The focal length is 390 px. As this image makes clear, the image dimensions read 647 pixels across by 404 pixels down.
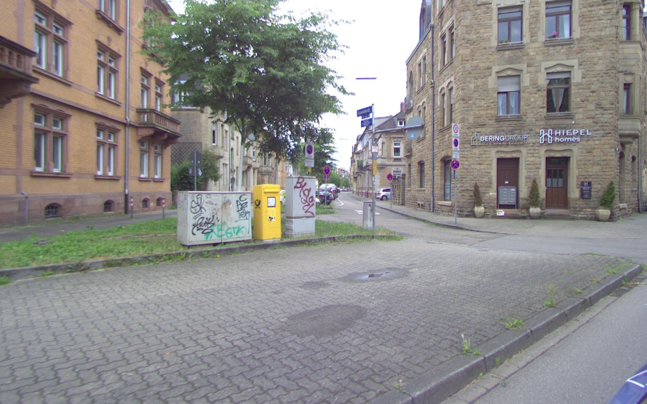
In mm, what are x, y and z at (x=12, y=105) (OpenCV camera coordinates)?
(-10404, -3125, 13026)

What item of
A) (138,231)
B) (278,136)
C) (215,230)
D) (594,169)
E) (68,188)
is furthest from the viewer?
(594,169)

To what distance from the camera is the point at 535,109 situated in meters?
19.5

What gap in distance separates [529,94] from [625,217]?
26.1 ft

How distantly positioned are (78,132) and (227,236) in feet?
42.1

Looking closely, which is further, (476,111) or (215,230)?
(476,111)

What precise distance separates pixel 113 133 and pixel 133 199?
3.65 meters

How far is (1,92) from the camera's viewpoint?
12320 mm

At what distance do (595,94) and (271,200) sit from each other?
17.9 m

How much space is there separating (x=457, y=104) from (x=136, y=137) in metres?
17.8

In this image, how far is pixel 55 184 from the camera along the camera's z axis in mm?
15542

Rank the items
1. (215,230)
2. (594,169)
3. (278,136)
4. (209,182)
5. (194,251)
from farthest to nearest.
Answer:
(209,182), (594,169), (278,136), (215,230), (194,251)

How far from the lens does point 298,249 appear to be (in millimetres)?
8273

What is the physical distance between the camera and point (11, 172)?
43.0 feet

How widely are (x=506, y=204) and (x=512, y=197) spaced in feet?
1.73

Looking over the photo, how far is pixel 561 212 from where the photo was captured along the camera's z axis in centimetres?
1934

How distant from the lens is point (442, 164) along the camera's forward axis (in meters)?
24.3

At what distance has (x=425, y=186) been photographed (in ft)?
89.6

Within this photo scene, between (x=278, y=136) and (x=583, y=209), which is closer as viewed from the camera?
(x=278, y=136)

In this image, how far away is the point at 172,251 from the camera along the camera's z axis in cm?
718

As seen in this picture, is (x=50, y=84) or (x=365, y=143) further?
(x=365, y=143)

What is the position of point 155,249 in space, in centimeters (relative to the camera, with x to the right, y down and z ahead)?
(-307, 83, 719)

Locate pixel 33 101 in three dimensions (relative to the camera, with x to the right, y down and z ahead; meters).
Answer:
(-10.56, -3.52, 14.17)
